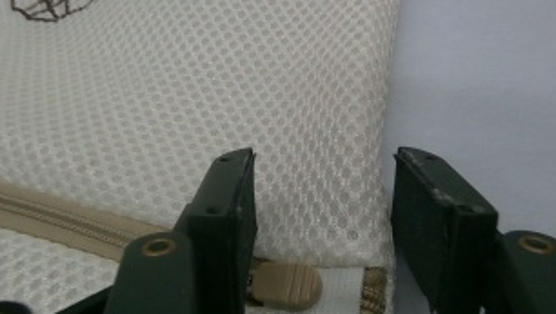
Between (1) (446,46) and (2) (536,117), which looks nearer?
(2) (536,117)

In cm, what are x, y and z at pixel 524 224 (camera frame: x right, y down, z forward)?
(6.6, 1.8, 10.1)

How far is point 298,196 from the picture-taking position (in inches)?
3.83

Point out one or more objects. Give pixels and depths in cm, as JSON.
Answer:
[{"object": "bare pale blue mat", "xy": [553, 68], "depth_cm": 12.5}]

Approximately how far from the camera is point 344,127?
10.1cm

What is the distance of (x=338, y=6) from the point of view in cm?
13.7

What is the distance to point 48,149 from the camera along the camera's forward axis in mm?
122

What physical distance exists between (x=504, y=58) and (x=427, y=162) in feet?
0.244

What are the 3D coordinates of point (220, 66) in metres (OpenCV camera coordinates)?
(-0.019, -0.030, 0.134)

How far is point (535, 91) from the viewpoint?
4.78 inches

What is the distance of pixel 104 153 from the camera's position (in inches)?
4.62

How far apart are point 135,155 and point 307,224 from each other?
5.5 cm

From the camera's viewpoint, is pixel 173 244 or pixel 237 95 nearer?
pixel 173 244

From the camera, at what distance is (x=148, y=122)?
0.410 feet

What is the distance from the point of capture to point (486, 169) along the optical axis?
0.364ft

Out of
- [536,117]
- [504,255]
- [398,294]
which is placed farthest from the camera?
[536,117]

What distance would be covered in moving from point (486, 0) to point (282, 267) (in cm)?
13.0

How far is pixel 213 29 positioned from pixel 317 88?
5.2 cm
